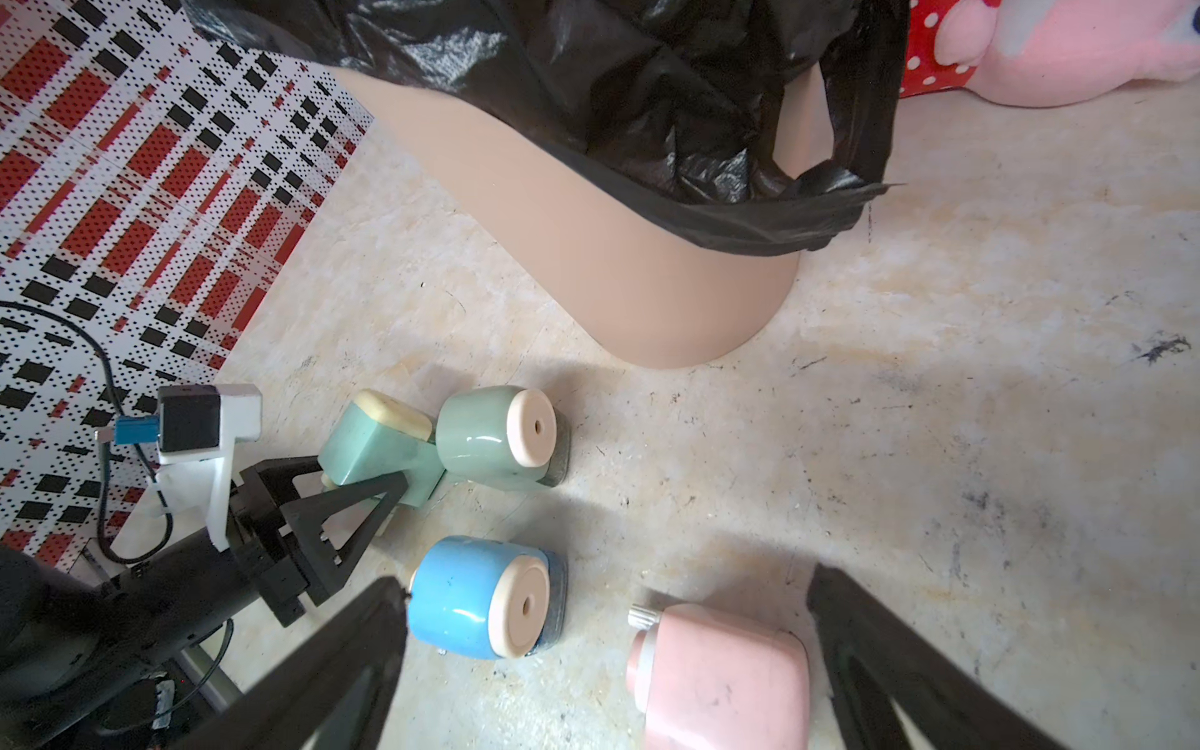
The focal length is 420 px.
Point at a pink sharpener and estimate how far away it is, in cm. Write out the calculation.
Pixel: (720, 676)
Edges: (625, 675), (809, 675)
Apparent size = 809 - 625 = 184 px
Physical size ~ 8.0 cm
Distance from the camera = focal length * physical size / apparent size = 420 * 8.0 / 184 = 18.3 cm
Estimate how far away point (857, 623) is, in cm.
7.5
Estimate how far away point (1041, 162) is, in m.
0.289
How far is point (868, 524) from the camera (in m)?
0.248
